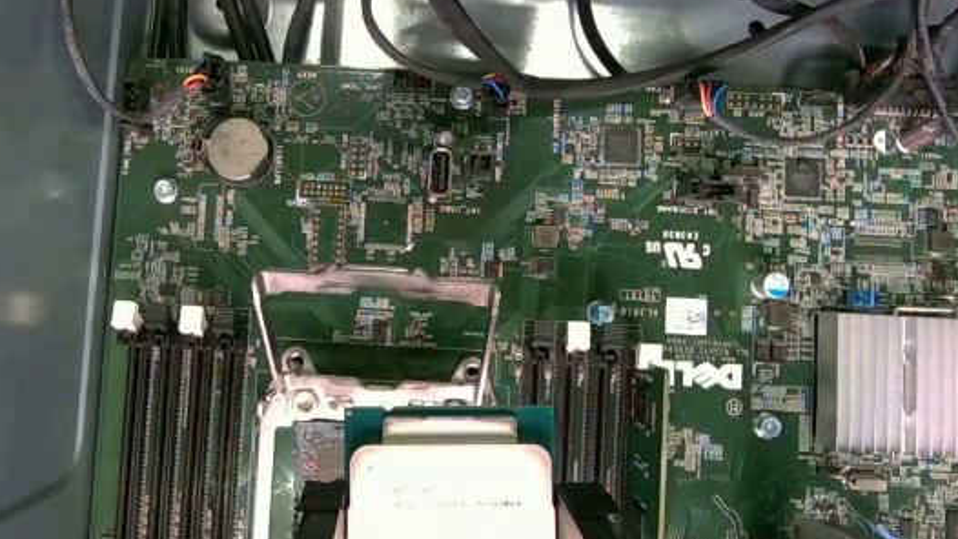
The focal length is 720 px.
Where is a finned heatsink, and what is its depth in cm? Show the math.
Position in the image: (900, 377)
Opposite edges: (898, 453), (903, 317)
Size in pixels = sqrt((903 - 898)^2 + (453 - 317)^2) = 136 px
True size: about 4.1 cm
Distance = focal length * true size / size in pixels = 720 * 4.1 / 136 = 21.7 cm
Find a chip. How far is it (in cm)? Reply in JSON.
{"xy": [620, 141], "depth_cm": 23.1}
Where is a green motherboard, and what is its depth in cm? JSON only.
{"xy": [649, 259], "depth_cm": 22.8}
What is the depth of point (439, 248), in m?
0.230
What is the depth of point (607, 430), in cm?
22.1
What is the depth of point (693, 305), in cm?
22.7
